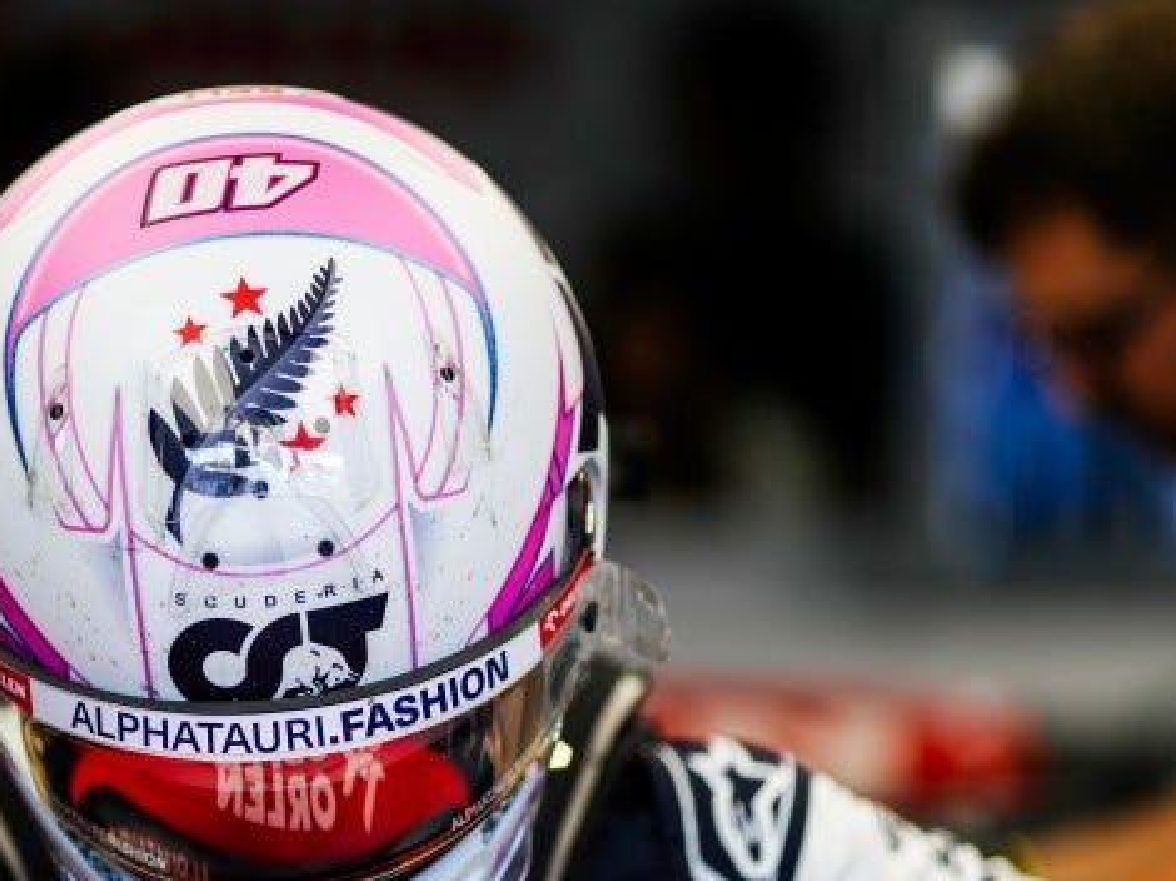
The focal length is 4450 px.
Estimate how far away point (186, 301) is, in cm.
160.2
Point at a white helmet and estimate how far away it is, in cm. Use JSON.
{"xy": [266, 521], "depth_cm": 156.3}
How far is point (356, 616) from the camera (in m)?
1.574
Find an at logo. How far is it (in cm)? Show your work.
Position in the image: (276, 651)
Edge pixels: (171, 674), (381, 624)
Size in the image = √((381 - 171)² + (674 - 624)²) = 216 px
Real size ≈ 7.6 cm
Depth = focal length × real size / size in the image = 4450 × 7.6 / 216 = 156.6 cm
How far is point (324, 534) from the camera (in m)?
1.569
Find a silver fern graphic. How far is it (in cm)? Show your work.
Position in the image: (241, 401)
Edge pixels: (163, 524), (336, 271)
Size in the image = √((336 - 163)² + (524 - 271)²) = 306 px
Real size ≈ 10.8 cm
Depth = focal length × real size / size in the image = 4450 × 10.8 / 306 = 157.1 cm
